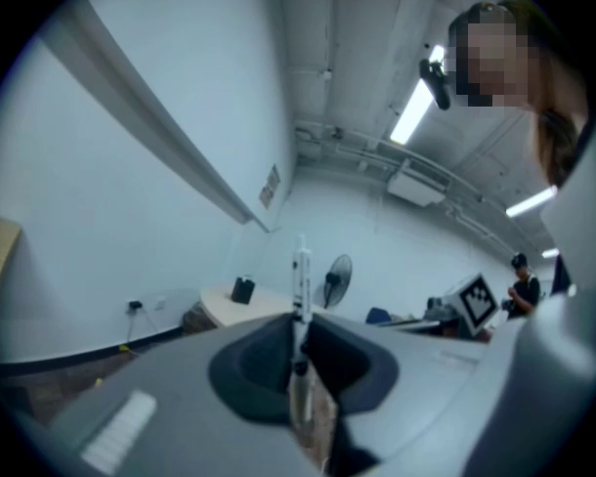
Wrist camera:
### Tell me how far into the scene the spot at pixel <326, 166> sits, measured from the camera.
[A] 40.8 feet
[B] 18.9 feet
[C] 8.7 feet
C

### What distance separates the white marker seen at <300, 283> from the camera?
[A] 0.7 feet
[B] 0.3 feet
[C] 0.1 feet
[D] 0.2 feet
B

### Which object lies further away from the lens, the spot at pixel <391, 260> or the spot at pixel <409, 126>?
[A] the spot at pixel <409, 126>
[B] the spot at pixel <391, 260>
B

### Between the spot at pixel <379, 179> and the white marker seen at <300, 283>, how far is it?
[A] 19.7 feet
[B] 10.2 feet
B

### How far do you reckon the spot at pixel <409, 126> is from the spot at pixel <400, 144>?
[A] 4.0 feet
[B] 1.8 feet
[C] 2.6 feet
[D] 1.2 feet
B

